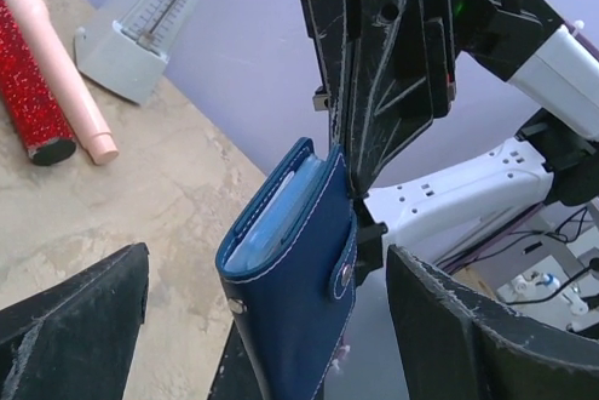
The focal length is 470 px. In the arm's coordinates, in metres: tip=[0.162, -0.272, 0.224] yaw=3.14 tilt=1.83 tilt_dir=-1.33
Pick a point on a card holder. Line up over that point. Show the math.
Card holder: pixel (287, 255)
Going straight down, the gripper lands at: (264, 257)
Gap right in the image ≈ 0.006 m
Gap up in the image ≈ 0.002 m
Image right, in the arm's axes = (cos(yaw), sin(yaw)) = (cos(3.14), sin(3.14)) = (-1.000, 0.002)
Image up, in the arm's axes = (-sin(yaw), cos(yaw)) = (-0.002, -1.000)
Move = gap right · image right + gap up · image up = 0.006 · (-1.000, 0.002) + 0.002 · (-0.002, -1.000) = (-0.006, -0.002) m
New position = tip + move = (0.162, -0.272) + (-0.006, -0.002) = (0.156, -0.274) m
Distance to move = √((-0.006)² + (-0.002)²) = 0.006 m
Lined up before the move (within 0.02 m)? 0.006 < 0.02, so yes
